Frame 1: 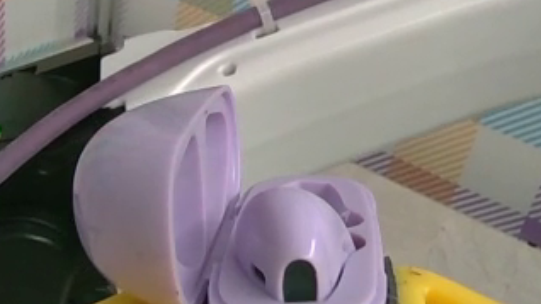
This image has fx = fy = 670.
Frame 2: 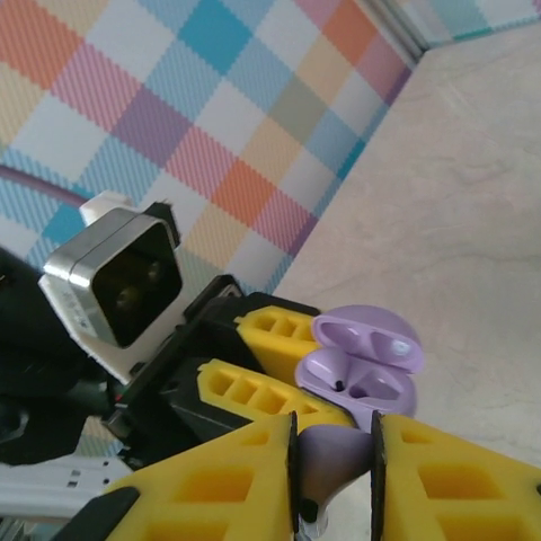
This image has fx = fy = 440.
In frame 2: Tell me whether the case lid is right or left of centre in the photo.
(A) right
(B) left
A
